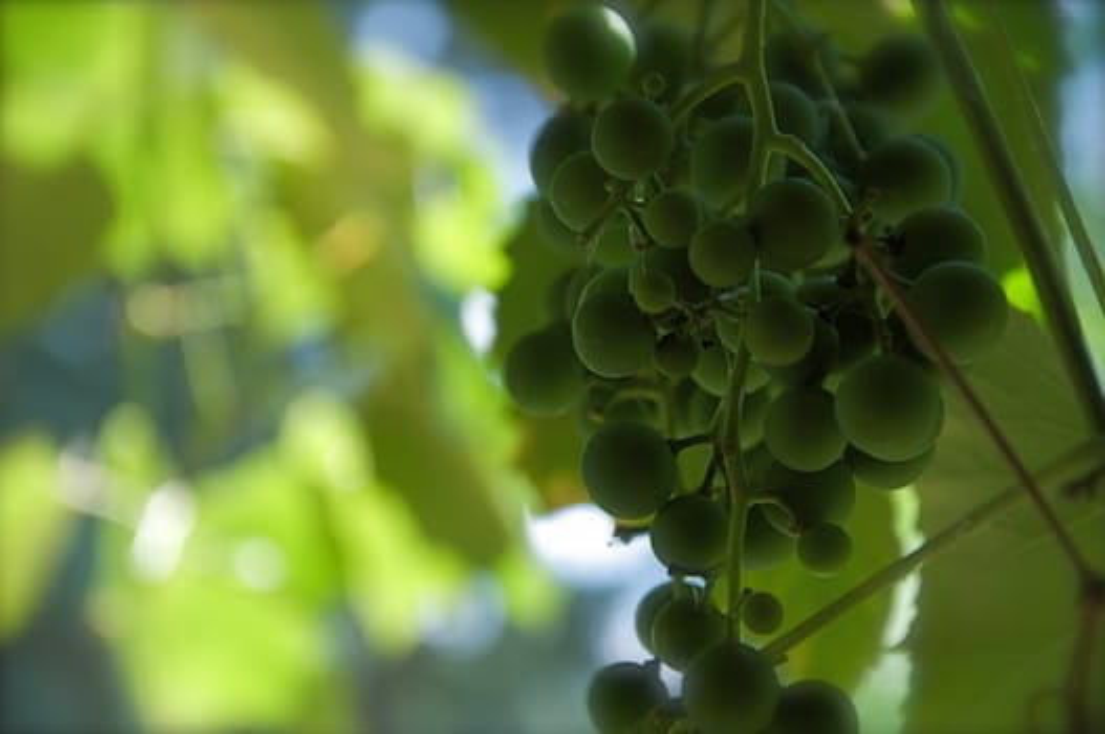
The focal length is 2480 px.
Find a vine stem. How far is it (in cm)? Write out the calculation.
Position in the image: (971, 401)
Endpoints: (858, 242), (1093, 573)
Span in pixels = sqrt((1093 - 858)^2 + (573 - 242)^2) = 406 px
True span ≈ 5.1 cm
Depth = focal length * true span / span in pixels = 2480 * 5.1 / 406 = 31.2 cm
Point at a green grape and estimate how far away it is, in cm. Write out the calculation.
Position in the image: (890, 407)
Endpoints: (846, 372), (934, 441)
Span in pixels = sqrt((934 - 846)^2 + (441 - 372)^2) = 112 px
True span ≈ 1.4 cm
Depth = focal length * true span / span in pixels = 2480 * 1.4 / 112 = 31.0 cm
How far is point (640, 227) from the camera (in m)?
0.334
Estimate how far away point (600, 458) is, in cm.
32.5
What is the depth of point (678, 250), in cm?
32.7
